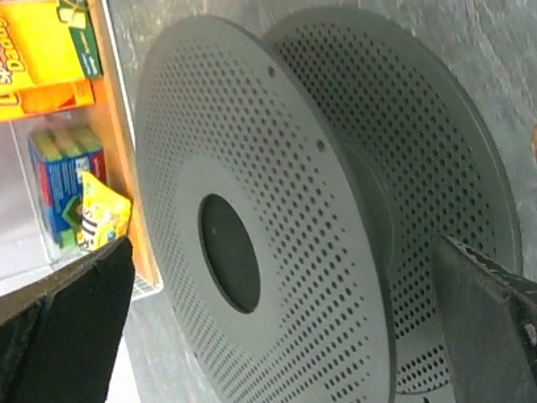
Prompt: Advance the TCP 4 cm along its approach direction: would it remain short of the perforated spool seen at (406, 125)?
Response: yes

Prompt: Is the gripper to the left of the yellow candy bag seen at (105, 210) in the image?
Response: no

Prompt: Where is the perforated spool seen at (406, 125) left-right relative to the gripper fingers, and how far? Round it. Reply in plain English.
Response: The off-center distance of the perforated spool seen at (406, 125) from the gripper centerline is 5 cm to the right.

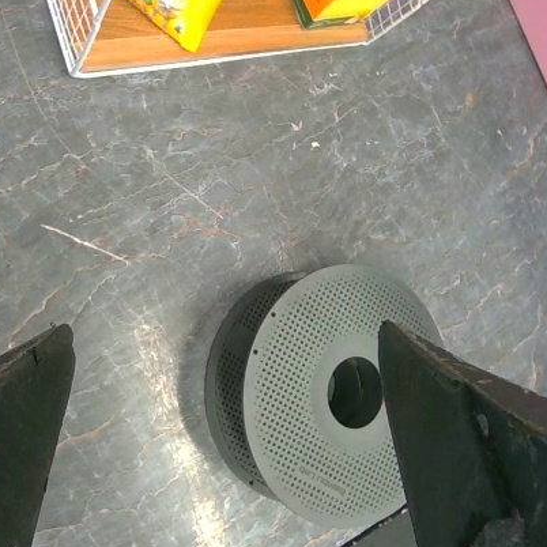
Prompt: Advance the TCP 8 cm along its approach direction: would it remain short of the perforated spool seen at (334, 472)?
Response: no

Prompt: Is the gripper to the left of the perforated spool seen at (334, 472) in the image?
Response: yes

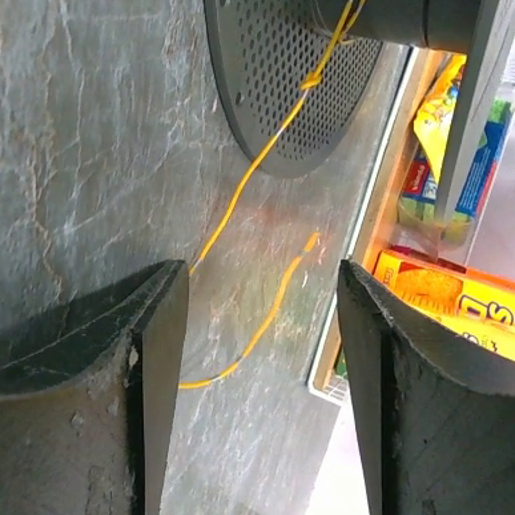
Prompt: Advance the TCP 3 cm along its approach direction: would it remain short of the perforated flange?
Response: yes

